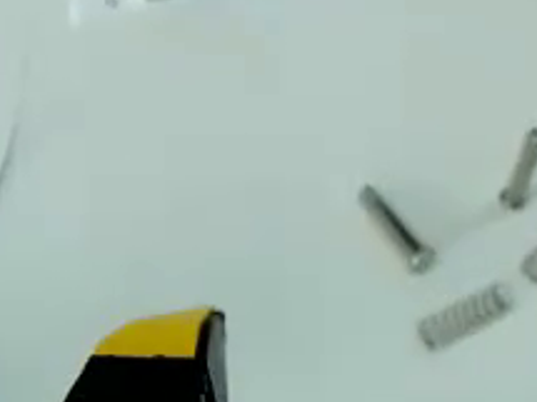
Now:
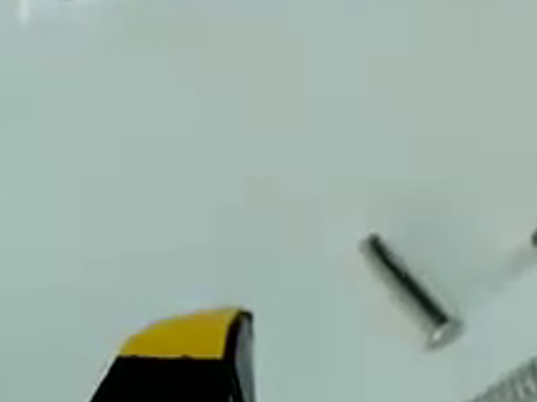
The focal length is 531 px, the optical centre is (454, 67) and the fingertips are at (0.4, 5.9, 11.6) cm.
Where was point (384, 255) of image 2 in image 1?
[376, 198]
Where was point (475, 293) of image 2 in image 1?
[449, 233]
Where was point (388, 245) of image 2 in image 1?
[379, 192]
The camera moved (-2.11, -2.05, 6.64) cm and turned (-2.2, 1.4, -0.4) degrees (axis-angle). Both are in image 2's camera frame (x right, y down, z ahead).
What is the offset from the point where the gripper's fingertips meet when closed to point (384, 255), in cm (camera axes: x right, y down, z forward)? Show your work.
In image 1: (376, 198)
Lens distortion: small
With the camera's turn undone = (376, 198) rotated by (2.2, -1.4, 0.4) degrees = (363, 176)
Disparity in y = 176 - 255 = -79 px
Pixels from centre = 176 - 67 = 109 px
Depth = (focal length * move down - pixels from centre * move ahead) / disparity = (531 * (-2.05) - 109 * 6.64) / (-79) = (-1088.55 - 723.76) / (-79) = -1812.31 / (-79) = 22.9 cm
Right of the camera: about -3.2 cm
Down from the camera: about 8.6 cm
Offset = (right, down, depth) - fingertips = (-3.2, 8.6, 22.9) - (0.4, 5.9, 11.6) = (-3.6, 2.7, 11.3) cm
Between the fingers? no
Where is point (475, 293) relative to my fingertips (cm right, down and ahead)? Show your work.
In image 1: (449, 233)
Lens distortion: too large to triangulate
Estimated depth: about 22.9 cm
Right of the camera: about 1.0 cm
Down from the camera: about 10.4 cm
Offset = (right, down, depth) - fingertips = (1.0, 10.4, 22.9) - (0.4, 5.9, 11.6) = (0.6, 4.5, 11.3) cm
Between the fingers? no
